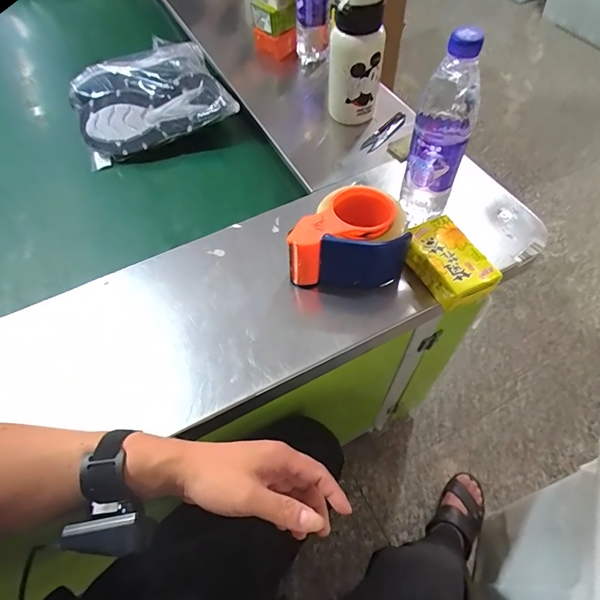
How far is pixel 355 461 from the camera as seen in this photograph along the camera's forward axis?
1043 millimetres

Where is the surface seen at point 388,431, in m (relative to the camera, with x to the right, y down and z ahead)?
(0.239, 0.355, 1.090)

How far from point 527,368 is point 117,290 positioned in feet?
3.692

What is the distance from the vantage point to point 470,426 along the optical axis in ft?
3.619

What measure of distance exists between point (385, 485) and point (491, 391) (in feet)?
1.320

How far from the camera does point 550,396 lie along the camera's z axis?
112.5cm

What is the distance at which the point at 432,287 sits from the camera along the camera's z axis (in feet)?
1.593

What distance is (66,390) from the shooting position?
0.488m

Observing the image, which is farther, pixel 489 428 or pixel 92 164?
pixel 489 428

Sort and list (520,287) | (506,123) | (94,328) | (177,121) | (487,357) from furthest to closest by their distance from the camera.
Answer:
(506,123), (520,287), (487,357), (177,121), (94,328)

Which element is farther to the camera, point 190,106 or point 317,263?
point 190,106

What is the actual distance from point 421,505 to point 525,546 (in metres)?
0.349

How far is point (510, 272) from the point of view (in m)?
0.528

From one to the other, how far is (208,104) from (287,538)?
65.8cm

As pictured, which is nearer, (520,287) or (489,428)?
(489,428)

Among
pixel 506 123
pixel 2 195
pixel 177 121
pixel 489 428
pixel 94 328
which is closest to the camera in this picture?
pixel 94 328

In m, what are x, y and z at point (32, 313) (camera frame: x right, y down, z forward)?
(-0.323, 0.016, 0.488)

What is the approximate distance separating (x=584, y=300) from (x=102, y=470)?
1445mm

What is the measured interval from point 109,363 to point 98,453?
0.502ft

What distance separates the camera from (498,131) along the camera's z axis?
177.0 cm

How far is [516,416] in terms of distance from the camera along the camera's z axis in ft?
3.623

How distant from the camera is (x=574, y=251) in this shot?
1403 millimetres

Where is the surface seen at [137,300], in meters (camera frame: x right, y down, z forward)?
(-0.204, 0.001, 0.509)
